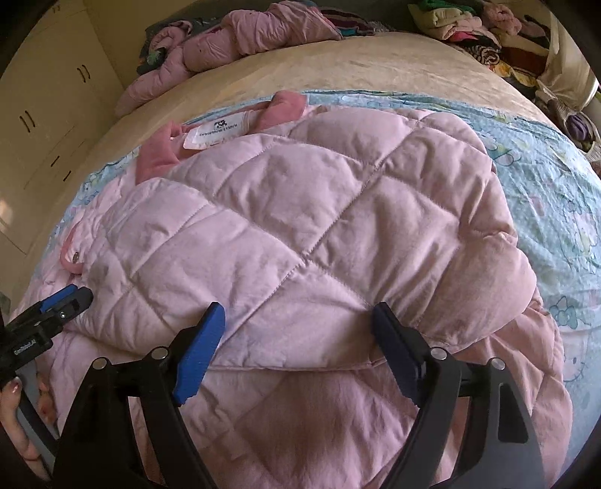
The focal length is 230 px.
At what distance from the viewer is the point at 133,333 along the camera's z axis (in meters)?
0.10

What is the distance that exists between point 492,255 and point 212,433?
174 millimetres

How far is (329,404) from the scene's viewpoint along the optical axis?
0.285 feet

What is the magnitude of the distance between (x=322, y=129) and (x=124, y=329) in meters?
0.19

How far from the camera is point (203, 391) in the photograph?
0.10 metres

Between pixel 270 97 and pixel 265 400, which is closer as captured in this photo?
pixel 265 400

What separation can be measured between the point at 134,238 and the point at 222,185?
0.08 m

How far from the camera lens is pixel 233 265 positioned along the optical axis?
0.11 metres

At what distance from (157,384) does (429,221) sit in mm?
140

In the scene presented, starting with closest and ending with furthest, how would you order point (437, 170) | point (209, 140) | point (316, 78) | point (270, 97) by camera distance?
point (437, 170) → point (209, 140) → point (270, 97) → point (316, 78)

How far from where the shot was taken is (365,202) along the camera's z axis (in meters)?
0.12

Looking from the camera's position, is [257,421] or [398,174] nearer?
[257,421]

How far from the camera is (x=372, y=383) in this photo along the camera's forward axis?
0.09 meters

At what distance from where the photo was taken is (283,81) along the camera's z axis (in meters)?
0.41

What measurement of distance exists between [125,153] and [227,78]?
41.1 cm

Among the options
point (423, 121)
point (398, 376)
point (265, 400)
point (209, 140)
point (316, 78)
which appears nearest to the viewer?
point (398, 376)

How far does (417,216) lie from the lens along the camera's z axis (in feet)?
0.37

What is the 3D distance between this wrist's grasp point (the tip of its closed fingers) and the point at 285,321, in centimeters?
3.2

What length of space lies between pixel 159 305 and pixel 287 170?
4.40 inches

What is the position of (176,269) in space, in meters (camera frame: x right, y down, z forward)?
(-0.069, 0.012, 0.116)

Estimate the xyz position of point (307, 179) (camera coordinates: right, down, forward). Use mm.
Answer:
(5, -40, 134)

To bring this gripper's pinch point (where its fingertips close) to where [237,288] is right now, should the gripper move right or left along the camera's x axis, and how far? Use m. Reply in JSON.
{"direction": "left", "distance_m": 0.031}

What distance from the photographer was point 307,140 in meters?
0.15

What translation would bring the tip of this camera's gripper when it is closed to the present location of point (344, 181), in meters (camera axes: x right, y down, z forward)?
(0.026, -0.076, 0.003)

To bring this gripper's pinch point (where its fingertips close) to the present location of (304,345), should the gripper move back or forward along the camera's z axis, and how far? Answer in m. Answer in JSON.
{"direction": "back", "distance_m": 0.035}

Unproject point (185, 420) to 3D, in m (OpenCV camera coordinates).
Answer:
(-0.064, 0.097, 0.090)

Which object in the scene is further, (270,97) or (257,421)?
(270,97)
